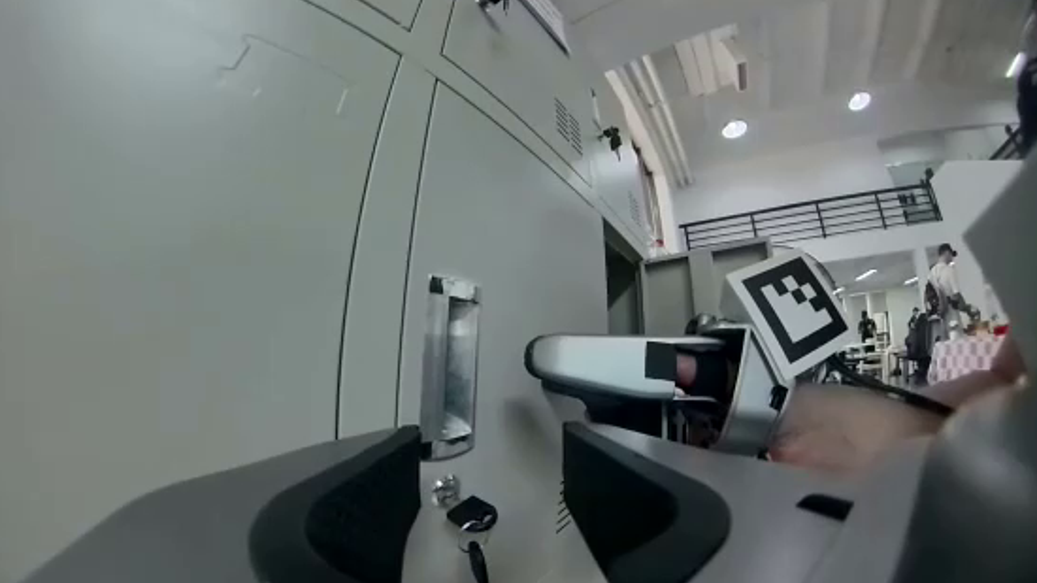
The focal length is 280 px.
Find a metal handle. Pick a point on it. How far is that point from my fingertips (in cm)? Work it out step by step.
Where the fingertips would meet: pixel (509, 413), depth: about 11.0 cm
Metal handle: pixel (451, 316), depth: about 16.9 cm
Ahead = object depth - fingertip depth = 16.9 - 11.0 = 5.9 cm
Right of the fingertips: about -3.1 cm
Down from the fingertips: about -3.3 cm
Total distance = sqrt(ahead^2 + right^2 + down^2) = sqrt(5.9^2 + (-3.1)^2 + (-3.3)^2) = 7.4 cm
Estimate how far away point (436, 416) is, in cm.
15.1
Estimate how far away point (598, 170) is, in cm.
41.2
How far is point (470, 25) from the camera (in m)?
0.22
